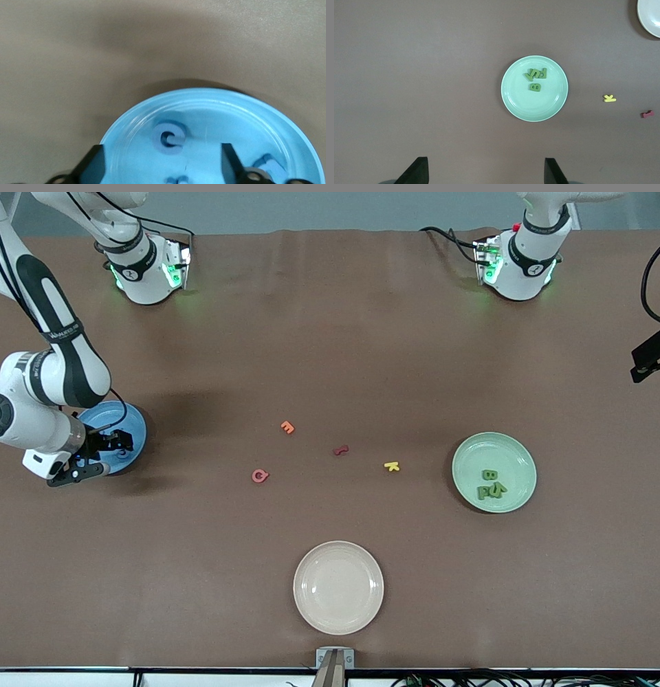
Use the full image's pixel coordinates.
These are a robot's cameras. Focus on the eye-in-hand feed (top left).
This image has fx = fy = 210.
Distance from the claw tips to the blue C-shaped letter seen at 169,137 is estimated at 2.8 centimetres.
